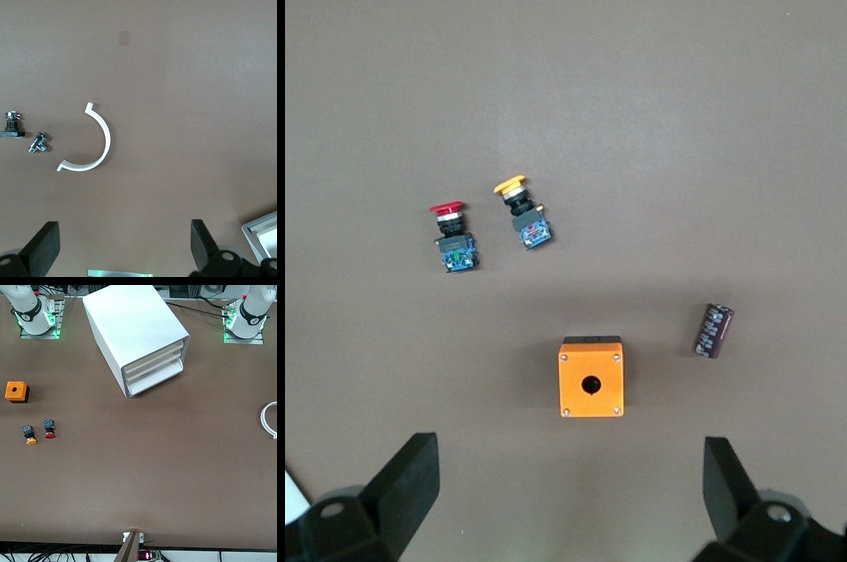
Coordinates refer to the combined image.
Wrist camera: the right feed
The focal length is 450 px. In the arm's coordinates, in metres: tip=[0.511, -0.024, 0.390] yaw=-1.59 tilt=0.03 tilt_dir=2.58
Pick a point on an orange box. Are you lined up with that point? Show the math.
Orange box: pixel (593, 377)
Where the gripper would land: (598, 285)
Gap right in the picture ≈ -0.006 m
Gap up in the picture ≈ -0.099 m
Picture right, in the arm's axes = (cos(yaw), sin(yaw)) = (cos(-1.59), sin(-1.59)) = (-0.019, -1.000)
Picture up, in the arm's axes = (-sin(yaw), cos(yaw)) = (1.000, -0.019)
Move = gap right × picture right + gap up × picture up = -0.006 × (-0.019, -1.000) + (-0.099) × (1.000, -0.019) = (-0.099, 0.008) m
New position = tip + move = (0.511, -0.024) + (-0.099, 0.008) = (0.412, -0.016) m
Distance to move = √((-0.099)² + 0.008²) = 0.099 m
Lined up (within 0.02 m)? 0.099 ≥ 0.02, so no
